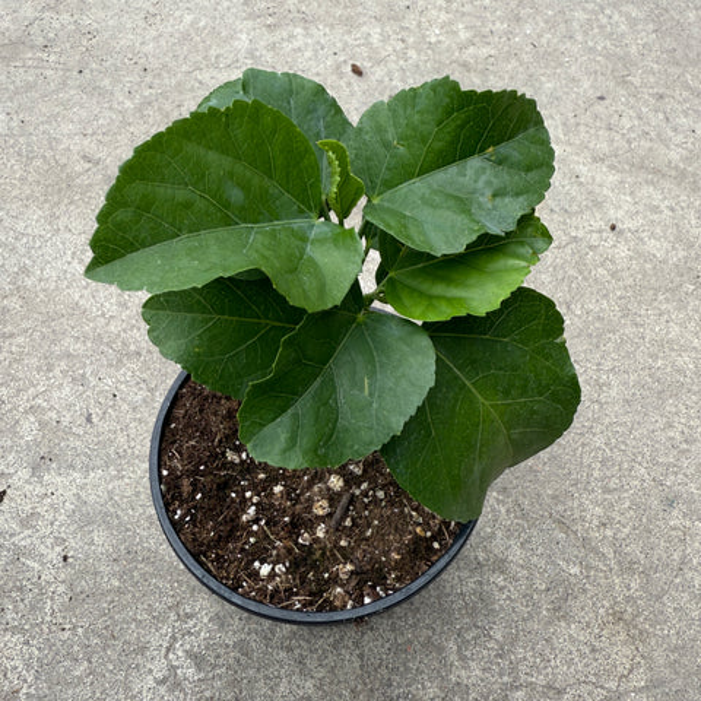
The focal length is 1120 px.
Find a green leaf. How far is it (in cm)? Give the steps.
Location: (224, 212)
Edge pixels: (107, 203), (358, 238)
Size in the image = sqrt((358 - 107)^2 + (238 - 203)^2) = 253 px
Actual size ≈ 9.2 cm
Depth = focal length * actual size / size in the image = 1120 * 9.2 / 253 = 40.7 cm
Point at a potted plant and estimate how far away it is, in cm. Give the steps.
Location: (310, 305)
Edge pixels: (156, 135), (546, 446)
Size in the image = sqrt((546 - 156)^2 + (446 - 135)^2) = 499 px
Actual size ≈ 19.5 cm
Depth = focal length * actual size / size in the image = 1120 * 19.5 / 499 = 43.8 cm
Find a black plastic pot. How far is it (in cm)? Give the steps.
Location: (263, 606)
Edge pixels: (152, 492), (403, 600)
Size in the image = sqrt((403 - 152)^2 + (600 - 492)^2) = 273 px
Actual size ≈ 13.1 cm
Depth = focal length * actual size / size in the image = 1120 * 13.1 / 273 = 53.7 cm
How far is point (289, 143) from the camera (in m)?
0.41
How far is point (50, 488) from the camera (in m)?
0.66
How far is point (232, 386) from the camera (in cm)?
47.0
